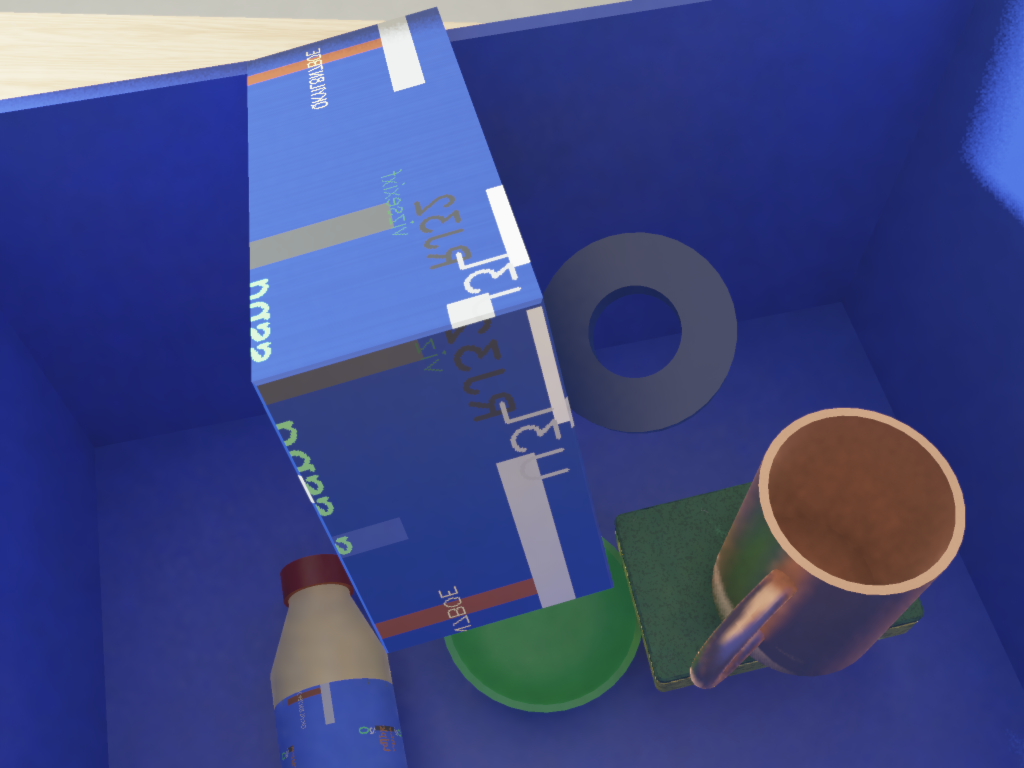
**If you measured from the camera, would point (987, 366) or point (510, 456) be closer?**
point (510, 456)

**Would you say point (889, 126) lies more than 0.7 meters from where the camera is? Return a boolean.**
False

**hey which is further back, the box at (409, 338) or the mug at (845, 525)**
mug

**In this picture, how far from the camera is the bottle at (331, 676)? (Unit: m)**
0.436

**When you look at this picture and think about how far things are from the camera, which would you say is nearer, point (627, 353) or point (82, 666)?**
point (82, 666)

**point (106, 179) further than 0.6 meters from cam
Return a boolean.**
False

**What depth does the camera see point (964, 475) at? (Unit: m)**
0.497

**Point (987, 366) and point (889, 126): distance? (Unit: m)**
0.109

